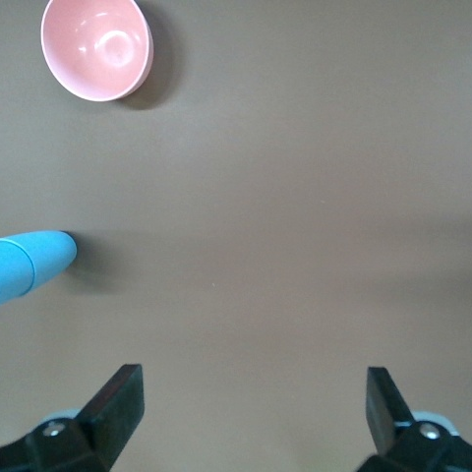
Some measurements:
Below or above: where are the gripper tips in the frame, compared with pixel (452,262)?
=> Below
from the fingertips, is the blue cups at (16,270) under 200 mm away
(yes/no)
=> No
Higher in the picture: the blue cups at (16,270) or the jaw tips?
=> The blue cups at (16,270)
